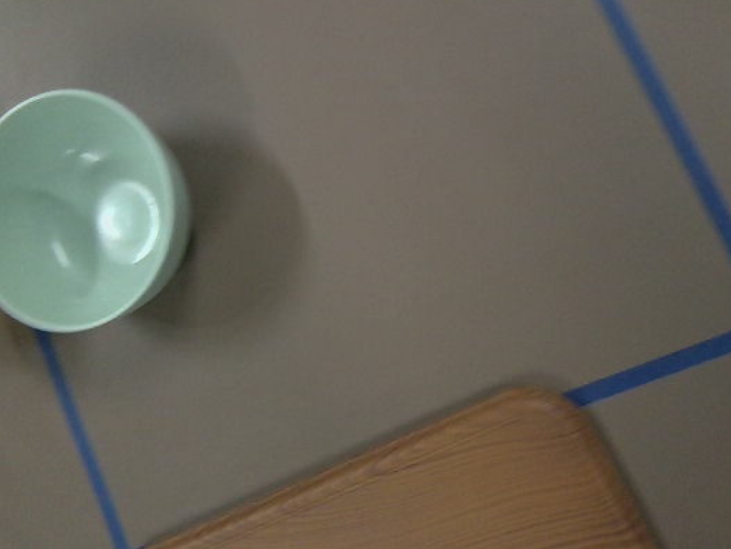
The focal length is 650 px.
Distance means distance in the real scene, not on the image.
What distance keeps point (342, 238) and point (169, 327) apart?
12.2 centimetres

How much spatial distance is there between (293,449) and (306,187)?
152 mm

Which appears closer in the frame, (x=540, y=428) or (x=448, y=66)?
(x=540, y=428)

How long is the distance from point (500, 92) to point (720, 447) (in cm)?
21.7

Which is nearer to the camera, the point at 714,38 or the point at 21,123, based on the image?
the point at 714,38

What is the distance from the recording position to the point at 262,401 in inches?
15.02

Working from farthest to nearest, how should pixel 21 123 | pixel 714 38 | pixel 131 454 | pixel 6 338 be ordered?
pixel 6 338 > pixel 131 454 > pixel 21 123 > pixel 714 38

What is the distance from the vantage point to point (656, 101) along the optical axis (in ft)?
1.11

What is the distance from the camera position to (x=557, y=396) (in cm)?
33.9

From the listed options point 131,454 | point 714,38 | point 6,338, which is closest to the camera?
point 714,38

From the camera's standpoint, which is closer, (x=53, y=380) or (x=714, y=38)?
(x=714, y=38)

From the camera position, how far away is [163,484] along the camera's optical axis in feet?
1.30

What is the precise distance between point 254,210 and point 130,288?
0.09 metres

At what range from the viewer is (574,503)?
0.33 metres

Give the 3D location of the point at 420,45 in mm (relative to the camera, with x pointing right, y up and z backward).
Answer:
(32, 131, -372)

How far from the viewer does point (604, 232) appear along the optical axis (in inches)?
13.44

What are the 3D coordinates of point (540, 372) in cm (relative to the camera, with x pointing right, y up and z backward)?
(9.3, -5.2, -34.3)

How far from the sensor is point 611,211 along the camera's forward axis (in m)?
0.34

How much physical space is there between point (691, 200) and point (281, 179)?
22.6cm

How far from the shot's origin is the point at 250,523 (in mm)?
369

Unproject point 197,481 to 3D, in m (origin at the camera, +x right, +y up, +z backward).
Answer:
(-0.100, -0.124, -0.390)

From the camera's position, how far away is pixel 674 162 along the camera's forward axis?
1.095 ft

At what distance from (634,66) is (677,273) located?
0.366 ft
